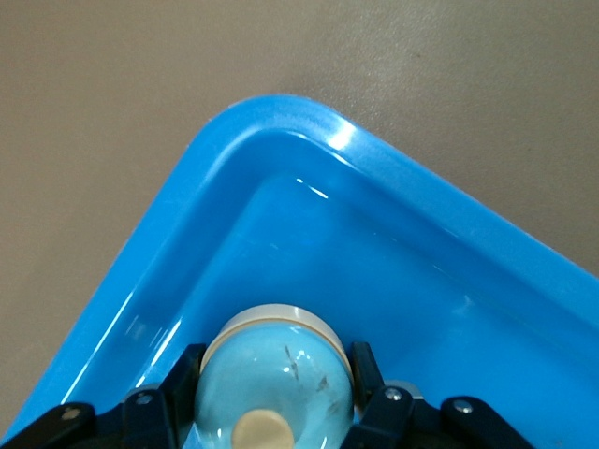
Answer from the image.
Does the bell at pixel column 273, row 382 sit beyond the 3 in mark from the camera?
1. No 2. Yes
2
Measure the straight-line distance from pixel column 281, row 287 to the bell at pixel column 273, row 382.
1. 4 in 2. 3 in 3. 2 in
3
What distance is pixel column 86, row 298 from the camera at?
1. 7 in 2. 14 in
1
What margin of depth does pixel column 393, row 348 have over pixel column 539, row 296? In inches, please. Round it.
1 in
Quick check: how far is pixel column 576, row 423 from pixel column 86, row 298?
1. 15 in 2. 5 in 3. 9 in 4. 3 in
3
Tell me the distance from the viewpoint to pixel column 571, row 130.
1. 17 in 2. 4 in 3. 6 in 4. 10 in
3
